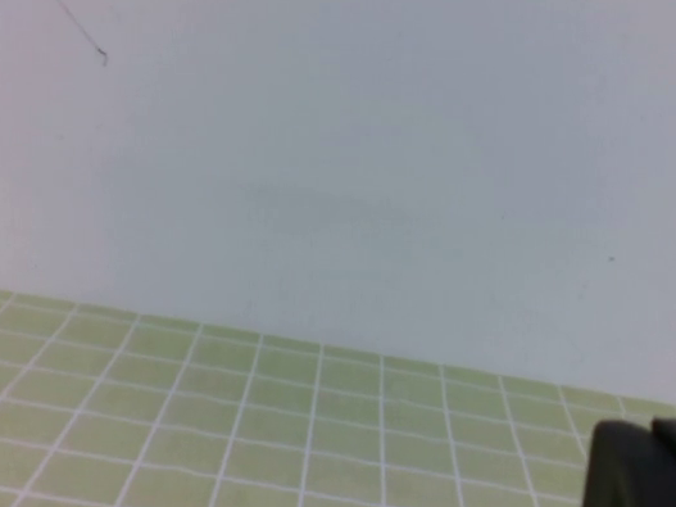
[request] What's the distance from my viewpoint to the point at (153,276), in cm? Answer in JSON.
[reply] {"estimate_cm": 53}
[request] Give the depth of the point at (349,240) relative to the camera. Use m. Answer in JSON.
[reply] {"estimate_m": 0.51}
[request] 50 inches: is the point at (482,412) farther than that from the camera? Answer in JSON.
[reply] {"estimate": false}
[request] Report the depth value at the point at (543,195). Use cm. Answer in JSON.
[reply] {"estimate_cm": 50}
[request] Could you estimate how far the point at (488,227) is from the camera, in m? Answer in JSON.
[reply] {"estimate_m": 0.51}
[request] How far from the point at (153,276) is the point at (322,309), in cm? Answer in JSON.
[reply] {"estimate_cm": 12}
